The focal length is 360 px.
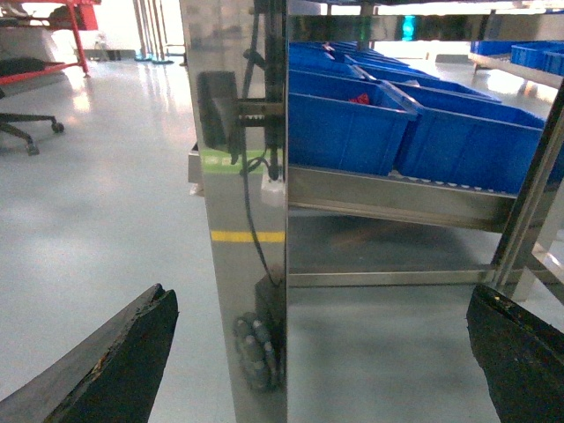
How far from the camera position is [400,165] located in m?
0.882

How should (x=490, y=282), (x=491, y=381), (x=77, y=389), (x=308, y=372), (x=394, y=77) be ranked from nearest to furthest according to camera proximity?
(x=77, y=389) < (x=491, y=381) < (x=308, y=372) < (x=490, y=282) < (x=394, y=77)

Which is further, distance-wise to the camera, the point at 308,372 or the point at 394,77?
the point at 394,77

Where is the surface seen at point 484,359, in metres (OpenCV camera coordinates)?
(0.052, 0.037, 0.093)

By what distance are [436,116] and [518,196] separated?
270 mm

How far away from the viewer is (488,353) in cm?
9.0

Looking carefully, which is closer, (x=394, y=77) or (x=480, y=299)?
(x=480, y=299)

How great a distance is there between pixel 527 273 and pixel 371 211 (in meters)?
0.383

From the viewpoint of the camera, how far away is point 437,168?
0.872 metres

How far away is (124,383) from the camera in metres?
0.074

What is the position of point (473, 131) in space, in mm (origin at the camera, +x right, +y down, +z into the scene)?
(434, -206, 820)

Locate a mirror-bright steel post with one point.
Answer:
(237, 211)

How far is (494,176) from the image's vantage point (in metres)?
0.894

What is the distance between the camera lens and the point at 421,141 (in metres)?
0.829

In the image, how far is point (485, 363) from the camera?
9.3 centimetres

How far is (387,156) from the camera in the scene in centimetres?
84.2

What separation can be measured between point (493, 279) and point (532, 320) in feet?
3.224

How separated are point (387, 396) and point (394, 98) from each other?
0.707 meters
